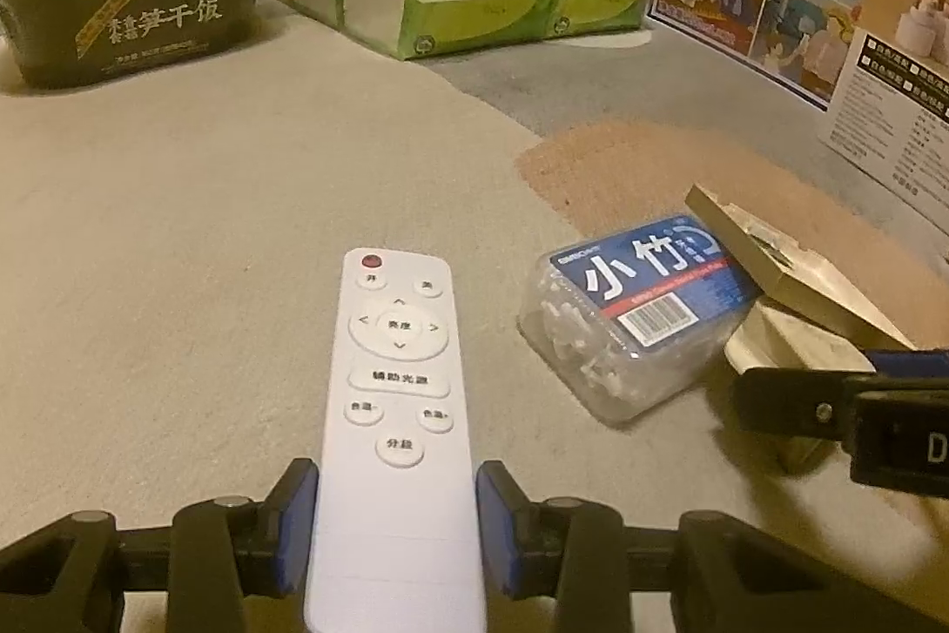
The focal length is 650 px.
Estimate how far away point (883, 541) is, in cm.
16.2
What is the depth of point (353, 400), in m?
0.167
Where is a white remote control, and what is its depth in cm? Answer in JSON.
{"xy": [396, 540], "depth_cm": 13.5}
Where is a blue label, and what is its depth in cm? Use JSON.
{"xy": [657, 280], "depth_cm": 20.0}
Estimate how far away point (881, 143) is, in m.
0.343
